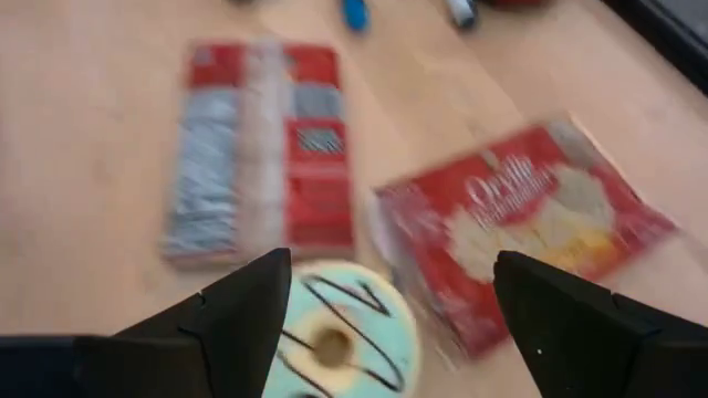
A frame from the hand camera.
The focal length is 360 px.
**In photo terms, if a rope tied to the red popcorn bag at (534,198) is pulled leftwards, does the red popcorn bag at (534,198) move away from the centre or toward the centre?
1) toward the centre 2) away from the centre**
1)

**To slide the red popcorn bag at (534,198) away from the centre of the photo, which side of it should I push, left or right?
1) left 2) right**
1)

